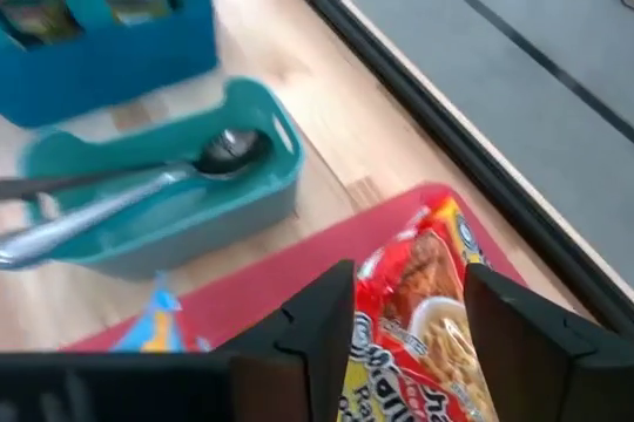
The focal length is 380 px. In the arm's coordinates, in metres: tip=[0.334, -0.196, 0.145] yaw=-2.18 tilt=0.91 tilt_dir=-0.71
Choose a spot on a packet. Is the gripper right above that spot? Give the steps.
Packet: pixel (413, 379)
Going straight down, the gripper lands at: (391, 315)
Error right in the image ≈ 0.008 m
Error up in the image ≈ -0.021 m
Image right, in the arm's axes = (cos(yaw), sin(yaw)) = (cos(-2.18), sin(-2.18)) = (-0.572, -0.820)
Image up, in the arm's axes = (-sin(yaw), cos(yaw)) = (0.820, -0.572)
Move = error right * image right + error up * image up = 0.008 * (-0.572, -0.820) + (-0.021) * (0.820, -0.572) = (-0.022, 0.005) m
Target = tip + move = (0.334, -0.196) + (-0.022, 0.005) = (0.312, -0.191) m
Distance to move = sqrt((-0.022)^2 + 0.005^2) = 0.023 m
Lined up (within 0.02 m)? 0.023 >= 0.02, so no
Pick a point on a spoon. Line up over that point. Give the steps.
Spoon: pixel (238, 150)
Going straight down, the gripper lands at: (391, 315)
Error right in the image ≈ -0.099 m
Error up in the image ≈ 0.148 m
Image right, in the arm's axes = (cos(yaw), sin(yaw)) = (cos(-2.18), sin(-2.18)) = (-0.572, -0.820)
Image up, in the arm's axes = (-sin(yaw), cos(yaw)) = (0.820, -0.572)
Move = error right * image right + error up * image up = -0.099 * (-0.572, -0.820) + 0.148 * (0.820, -0.572) = (0.178, -0.003) m
Target = tip + move = (0.334, -0.196) + (0.178, -0.003) = (0.512, -0.199) m
Distance to move = sqrt(0.178^2 + (-0.003)^2) = 0.178 m
Lined up before the move (within 0.02 m)? 0.178 >= 0.02, so no
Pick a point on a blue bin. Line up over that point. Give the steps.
Blue bin: pixel (66, 77)
Going straight down, the gripper lands at: (391, 315)
Error right in the image ≈ -0.229 m
Error up in the image ≈ 0.192 m
Image right, in the arm's axes = (cos(yaw), sin(yaw)) = (cos(-2.18), sin(-2.18)) = (-0.572, -0.820)
Image up, in the arm's axes = (-sin(yaw), cos(yaw)) = (0.820, -0.572)
Move = error right * image right + error up * image up = -0.229 * (-0.572, -0.820) + 0.192 * (0.820, -0.572) = (0.288, 0.078) m
Target = tip + move = (0.334, -0.196) + (0.288, 0.078) = (0.622, -0.118) m
Distance to move = sqrt(0.288^2 + 0.078^2) = 0.298 m
Lined up before the move (within 0.02 m)? 0.298 >= 0.02, so no
